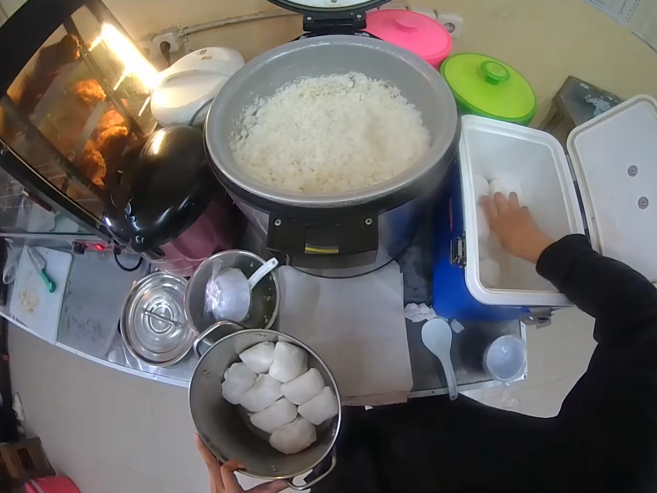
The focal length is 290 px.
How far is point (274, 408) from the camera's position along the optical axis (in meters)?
0.448

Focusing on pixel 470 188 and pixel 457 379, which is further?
pixel 457 379

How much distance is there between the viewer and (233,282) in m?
0.533

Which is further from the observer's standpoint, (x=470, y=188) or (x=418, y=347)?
(x=418, y=347)

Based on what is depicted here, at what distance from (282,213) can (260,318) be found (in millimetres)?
326

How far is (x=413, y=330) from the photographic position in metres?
0.554

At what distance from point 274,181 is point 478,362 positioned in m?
0.524

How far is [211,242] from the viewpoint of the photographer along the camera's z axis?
0.556 m

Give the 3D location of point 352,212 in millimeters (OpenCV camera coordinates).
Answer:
(26, -37, 317)

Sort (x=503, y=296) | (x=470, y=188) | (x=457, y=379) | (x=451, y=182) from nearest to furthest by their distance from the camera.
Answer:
(x=503, y=296) → (x=470, y=188) → (x=451, y=182) → (x=457, y=379)

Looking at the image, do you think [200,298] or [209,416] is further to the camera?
[200,298]

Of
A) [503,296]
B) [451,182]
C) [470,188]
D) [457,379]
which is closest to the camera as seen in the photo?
[503,296]

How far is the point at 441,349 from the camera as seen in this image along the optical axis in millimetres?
522

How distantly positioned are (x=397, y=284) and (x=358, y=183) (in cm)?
24.5

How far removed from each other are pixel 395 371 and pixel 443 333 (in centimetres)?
12.4

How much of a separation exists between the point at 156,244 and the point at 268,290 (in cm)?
24.5

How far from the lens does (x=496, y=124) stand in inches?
16.38

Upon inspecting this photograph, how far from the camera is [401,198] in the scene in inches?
12.67

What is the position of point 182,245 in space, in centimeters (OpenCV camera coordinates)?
(-27.7, 0.0, 50.9)

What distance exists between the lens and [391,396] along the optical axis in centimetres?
50.2

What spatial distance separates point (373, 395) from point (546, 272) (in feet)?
1.240

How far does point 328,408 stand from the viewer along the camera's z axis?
44.3 centimetres

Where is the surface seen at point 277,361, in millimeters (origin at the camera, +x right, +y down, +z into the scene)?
(-88, 193, 465)
